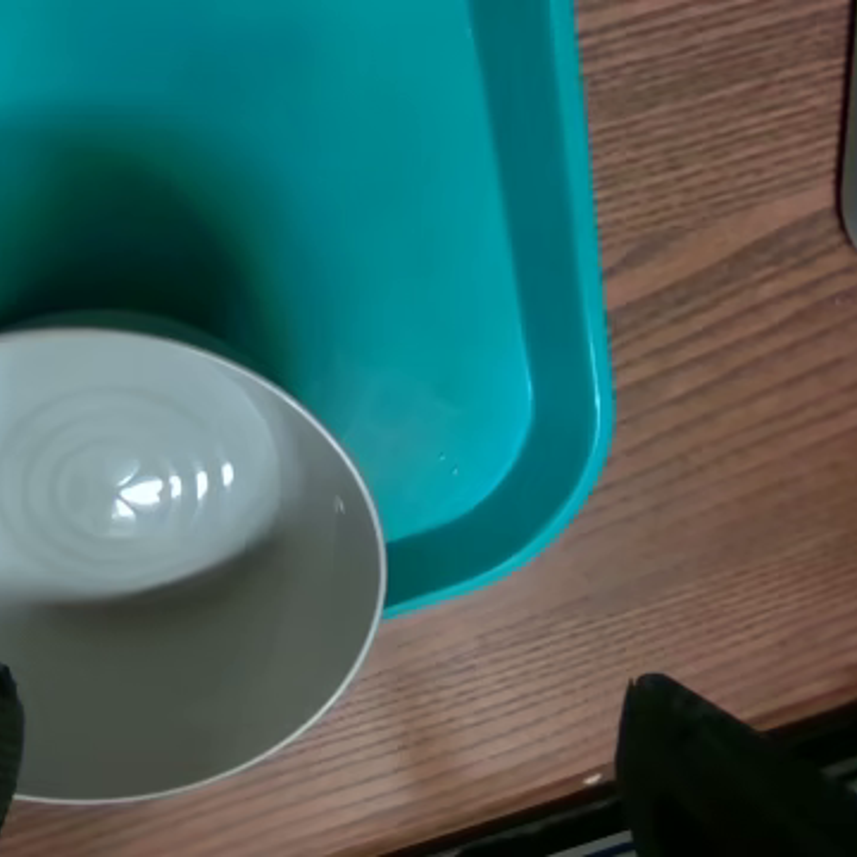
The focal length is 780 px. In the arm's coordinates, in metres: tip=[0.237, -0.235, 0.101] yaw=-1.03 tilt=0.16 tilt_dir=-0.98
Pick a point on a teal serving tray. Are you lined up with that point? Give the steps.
Teal serving tray: at (282, 174)
Spot straight below the gripper: (259, 397)
Error right in the picture: about 0.007 m
Error up in the picture: about 0.048 m
Picture right, in the arm's axes = (cos(yaw), sin(yaw)) = (cos(-1.03), sin(-1.03)) = (0.515, -0.857)
Picture up, in the arm's axes = (-sin(yaw), cos(yaw)) = (0.857, 0.515)
Move = error right * picture right + error up * picture up = 0.007 * (0.515, -0.857) + 0.048 * (0.857, 0.515) = (0.045, 0.019) m
Goal = tip + move = (0.237, -0.235) + (0.045, 0.019) = (0.282, -0.216) m
Distance to move = sqrt(0.045^2 + 0.019^2) = 0.049 m
Lined up (within 0.02 m)? 0.049 >= 0.02, so no
